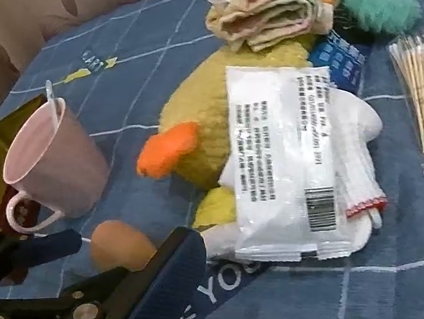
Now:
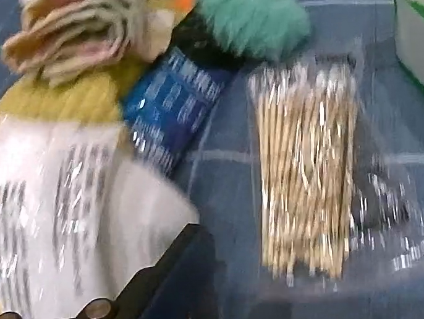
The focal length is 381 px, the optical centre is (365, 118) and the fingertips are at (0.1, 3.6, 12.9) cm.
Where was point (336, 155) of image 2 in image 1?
out of view
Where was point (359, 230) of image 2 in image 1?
out of view
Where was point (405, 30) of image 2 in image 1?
out of view
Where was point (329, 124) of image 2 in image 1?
out of view
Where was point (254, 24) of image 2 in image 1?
[387, 10]
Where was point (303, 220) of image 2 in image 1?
out of view
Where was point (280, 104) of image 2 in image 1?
[419, 56]
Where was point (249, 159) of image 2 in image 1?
[399, 96]
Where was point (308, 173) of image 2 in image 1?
out of view
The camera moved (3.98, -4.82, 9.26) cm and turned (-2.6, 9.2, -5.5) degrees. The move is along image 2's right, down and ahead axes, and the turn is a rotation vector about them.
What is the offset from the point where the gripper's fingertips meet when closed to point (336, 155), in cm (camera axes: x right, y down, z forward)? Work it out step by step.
In image 1: out of view, so can't triangulate
Depth ≈ 16.7 cm
Right of the camera = (x − centre x) × depth ÷ focal length = (336 − 365) × 16.7 ÷ 381 = -1.3 cm
Down from the camera = (y − centre y) × depth ÷ focal length = (155 − 118) × 16.7 ÷ 381 = 1.6 cm
From the fingertips = (right, down, depth) − fingertips = (-1.3, 1.6, 16.7) − (0.1, 3.6, 12.9) = (-1.4, -2.0, 3.8) cm
Between the fingers? no
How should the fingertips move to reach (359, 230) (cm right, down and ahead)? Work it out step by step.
In image 1: out of view, so can't triangulate
Depth ≈ 15.8 cm
Right of the camera ≈ -0.3 cm
Down from the camera ≈ 4.8 cm
From the fingertips = (right, down, depth) − fingertips = (-0.3, 4.8, 15.8) − (0.1, 3.6, 12.9) = (-0.4, 1.2, 2.9) cm
Between the fingers? no
